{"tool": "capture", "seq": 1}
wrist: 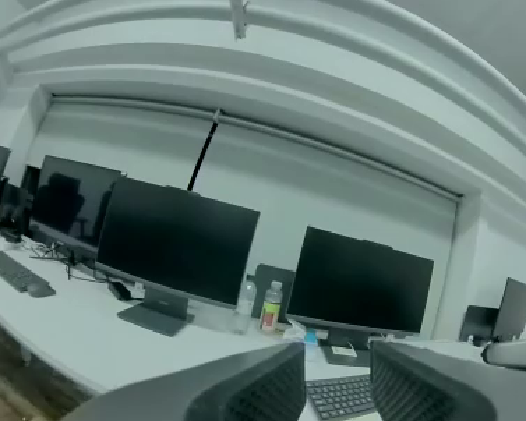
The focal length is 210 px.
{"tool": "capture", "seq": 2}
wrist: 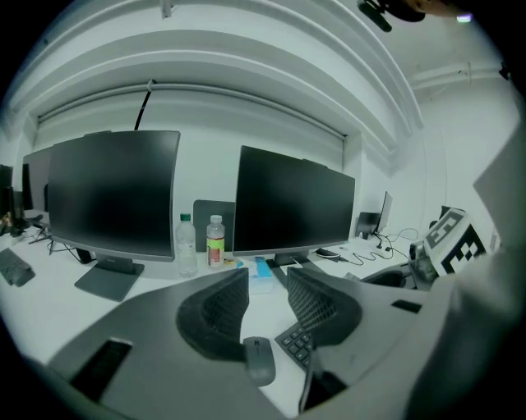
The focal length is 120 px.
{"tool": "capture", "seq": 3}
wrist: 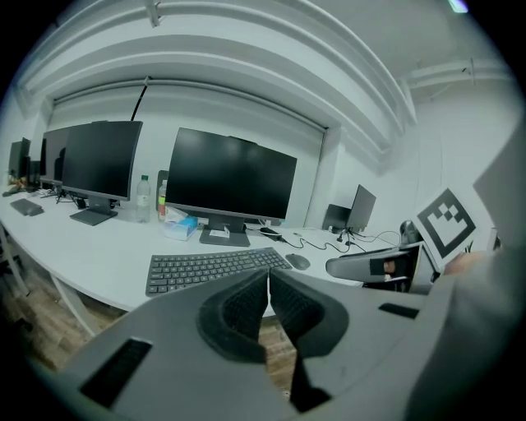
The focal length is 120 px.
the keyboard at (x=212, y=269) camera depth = 30.2 centimeters
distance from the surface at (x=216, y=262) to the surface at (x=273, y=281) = 29.1 centimeters
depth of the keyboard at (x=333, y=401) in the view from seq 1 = 34.3 centimeters
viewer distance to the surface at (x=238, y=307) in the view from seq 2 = 8.8 centimeters
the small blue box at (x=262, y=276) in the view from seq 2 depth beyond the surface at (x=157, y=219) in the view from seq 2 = 10.8 centimeters
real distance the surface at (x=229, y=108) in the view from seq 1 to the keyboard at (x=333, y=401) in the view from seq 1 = 142.5 centimeters
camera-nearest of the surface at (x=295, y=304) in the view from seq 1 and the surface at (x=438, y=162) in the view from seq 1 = the surface at (x=295, y=304) in the view from seq 1
